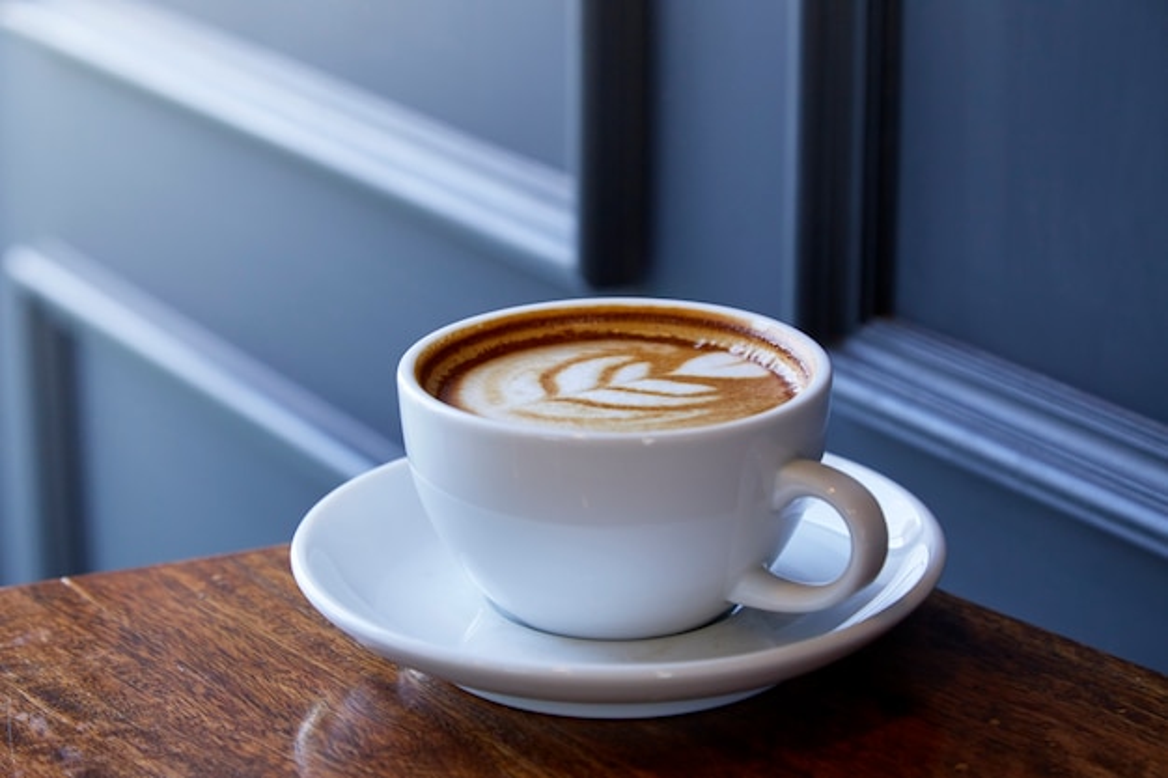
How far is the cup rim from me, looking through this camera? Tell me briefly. The camera is separated from the cup rim by 54.3cm.
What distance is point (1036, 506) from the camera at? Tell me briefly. The photo places point (1036, 506) at a depth of 70.4cm.
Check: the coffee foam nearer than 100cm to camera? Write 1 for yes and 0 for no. 1
